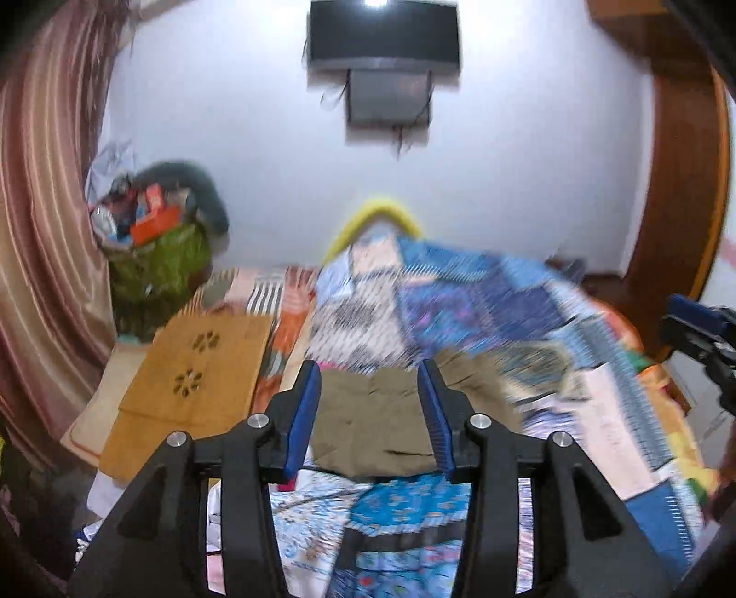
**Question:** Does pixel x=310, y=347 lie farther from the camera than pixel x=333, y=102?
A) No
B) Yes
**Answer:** A

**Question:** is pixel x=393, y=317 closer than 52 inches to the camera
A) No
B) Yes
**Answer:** B

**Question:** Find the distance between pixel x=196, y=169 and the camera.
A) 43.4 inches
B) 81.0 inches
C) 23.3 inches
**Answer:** A

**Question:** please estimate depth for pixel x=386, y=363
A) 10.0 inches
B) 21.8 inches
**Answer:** B

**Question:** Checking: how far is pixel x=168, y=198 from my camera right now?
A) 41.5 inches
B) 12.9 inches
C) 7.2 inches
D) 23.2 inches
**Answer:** A

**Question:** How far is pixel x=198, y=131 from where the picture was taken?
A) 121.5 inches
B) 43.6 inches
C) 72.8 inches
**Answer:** B

